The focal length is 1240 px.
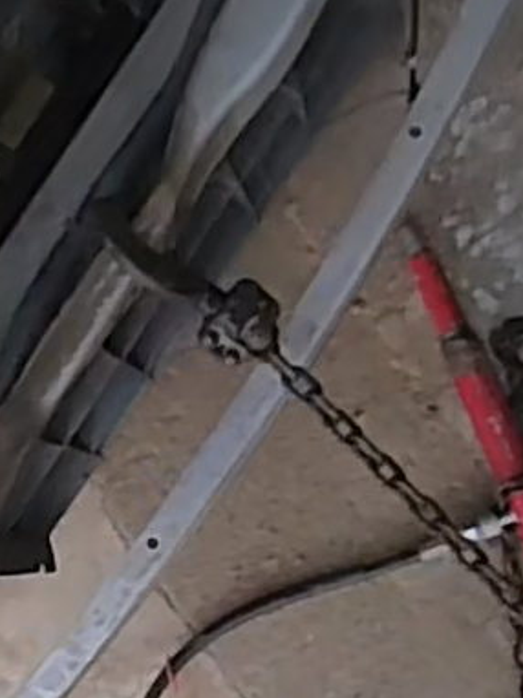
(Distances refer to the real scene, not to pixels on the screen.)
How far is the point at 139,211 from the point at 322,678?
23.16 inches

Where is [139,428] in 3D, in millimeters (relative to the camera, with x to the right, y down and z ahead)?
(-118, 78, 1213)

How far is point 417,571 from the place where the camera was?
1159 millimetres

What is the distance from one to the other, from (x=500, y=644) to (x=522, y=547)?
0.097 metres

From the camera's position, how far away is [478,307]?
1.218 meters

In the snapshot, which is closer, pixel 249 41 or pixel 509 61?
pixel 249 41

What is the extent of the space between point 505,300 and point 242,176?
1.306ft

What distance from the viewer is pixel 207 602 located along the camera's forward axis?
3.856 ft

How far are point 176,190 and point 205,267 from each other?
197 millimetres

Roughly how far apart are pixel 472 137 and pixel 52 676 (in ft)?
2.235

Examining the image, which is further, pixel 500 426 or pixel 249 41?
pixel 500 426

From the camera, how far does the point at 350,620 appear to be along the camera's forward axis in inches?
45.95

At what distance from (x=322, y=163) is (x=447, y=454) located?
302mm

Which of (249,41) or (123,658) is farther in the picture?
(123,658)

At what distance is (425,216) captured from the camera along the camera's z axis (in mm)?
1234

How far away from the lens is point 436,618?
115.7 centimetres

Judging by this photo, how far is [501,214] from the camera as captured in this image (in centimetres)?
123.5

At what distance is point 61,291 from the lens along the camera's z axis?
0.753 meters

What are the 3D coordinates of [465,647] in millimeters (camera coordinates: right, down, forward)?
(195, 284, 1156)

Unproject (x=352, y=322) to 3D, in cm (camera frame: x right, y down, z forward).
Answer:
(8.8, -2.4, 121.5)

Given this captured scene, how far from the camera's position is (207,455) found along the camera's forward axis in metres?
0.894
